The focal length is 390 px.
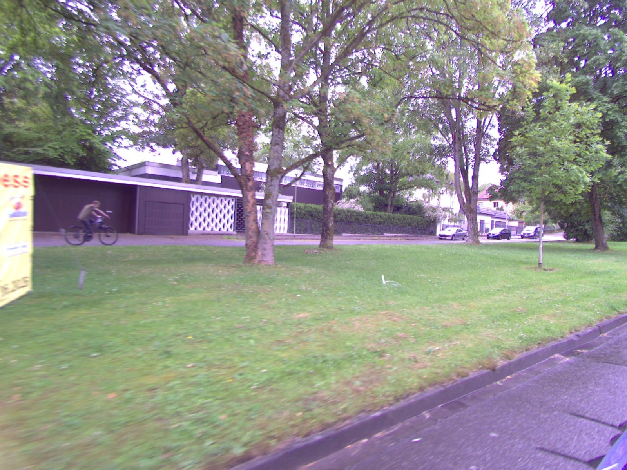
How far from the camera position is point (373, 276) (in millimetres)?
9185

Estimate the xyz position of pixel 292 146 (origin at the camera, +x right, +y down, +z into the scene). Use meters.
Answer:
(-0.54, -2.29, 10.45)

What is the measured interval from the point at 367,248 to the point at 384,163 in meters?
23.3

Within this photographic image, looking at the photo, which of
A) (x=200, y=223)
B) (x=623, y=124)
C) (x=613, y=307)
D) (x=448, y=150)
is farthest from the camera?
(x=448, y=150)

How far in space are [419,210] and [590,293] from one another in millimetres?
39117

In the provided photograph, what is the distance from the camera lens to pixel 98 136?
2717 centimetres

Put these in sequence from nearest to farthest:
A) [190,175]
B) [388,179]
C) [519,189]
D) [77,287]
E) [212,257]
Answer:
[77,287] → [212,257] → [519,189] → [190,175] → [388,179]

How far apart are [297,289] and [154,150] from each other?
3026 cm

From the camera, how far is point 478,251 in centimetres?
1761

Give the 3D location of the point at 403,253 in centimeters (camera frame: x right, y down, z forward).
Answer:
(372, 73, 1575)

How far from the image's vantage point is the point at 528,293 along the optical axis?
7.94 m

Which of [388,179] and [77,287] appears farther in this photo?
[388,179]

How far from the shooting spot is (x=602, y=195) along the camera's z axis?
873 inches

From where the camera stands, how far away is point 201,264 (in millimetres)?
9570

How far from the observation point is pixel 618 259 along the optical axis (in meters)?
16.9

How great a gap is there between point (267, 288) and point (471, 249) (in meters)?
15.4

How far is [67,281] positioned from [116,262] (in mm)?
2548

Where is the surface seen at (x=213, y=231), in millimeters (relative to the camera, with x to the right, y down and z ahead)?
(-6917, -250, 27493)

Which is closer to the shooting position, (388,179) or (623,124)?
(623,124)

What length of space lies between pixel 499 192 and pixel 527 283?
15.2 meters

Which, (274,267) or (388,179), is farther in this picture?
(388,179)

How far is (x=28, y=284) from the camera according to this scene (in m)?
5.86

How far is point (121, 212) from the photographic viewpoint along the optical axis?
2535 centimetres
